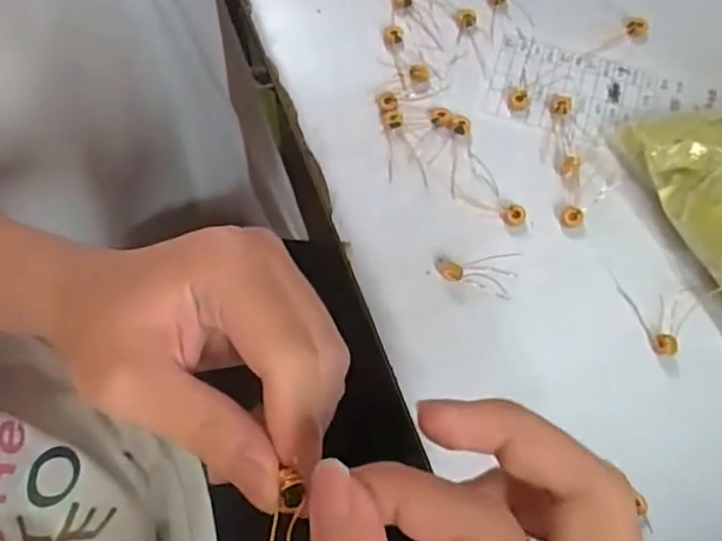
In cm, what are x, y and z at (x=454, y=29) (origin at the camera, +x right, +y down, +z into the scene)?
(5.6, -14.5, 39.9)

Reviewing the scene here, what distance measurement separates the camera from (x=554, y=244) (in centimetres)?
36.2

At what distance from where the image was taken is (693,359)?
341mm

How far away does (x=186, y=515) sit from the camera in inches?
16.29

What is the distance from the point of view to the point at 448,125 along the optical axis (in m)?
0.377

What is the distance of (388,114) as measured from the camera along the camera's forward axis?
379 millimetres

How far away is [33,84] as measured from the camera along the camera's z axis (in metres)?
0.407

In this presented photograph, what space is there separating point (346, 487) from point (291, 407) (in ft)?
0.111

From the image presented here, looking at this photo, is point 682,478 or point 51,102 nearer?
point 682,478

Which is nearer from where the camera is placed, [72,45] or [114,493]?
[114,493]

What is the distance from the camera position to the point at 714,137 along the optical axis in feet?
1.161

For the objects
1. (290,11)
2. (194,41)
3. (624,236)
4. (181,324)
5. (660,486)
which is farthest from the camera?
(194,41)

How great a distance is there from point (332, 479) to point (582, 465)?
6.4 centimetres

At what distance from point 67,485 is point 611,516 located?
260mm

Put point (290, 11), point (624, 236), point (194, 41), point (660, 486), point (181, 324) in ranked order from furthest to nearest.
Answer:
point (194, 41) → point (290, 11) → point (624, 236) → point (660, 486) → point (181, 324)

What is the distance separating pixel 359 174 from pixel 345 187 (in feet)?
0.037

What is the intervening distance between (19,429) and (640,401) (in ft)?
0.969

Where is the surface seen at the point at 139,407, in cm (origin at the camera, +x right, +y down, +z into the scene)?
(-6.9, 4.3, 20.1)

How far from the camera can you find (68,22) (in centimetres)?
40.0

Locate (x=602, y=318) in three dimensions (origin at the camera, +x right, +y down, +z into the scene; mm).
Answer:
(124, 24, 349)

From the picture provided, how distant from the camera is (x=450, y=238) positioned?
0.359 m

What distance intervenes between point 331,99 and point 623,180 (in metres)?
0.171
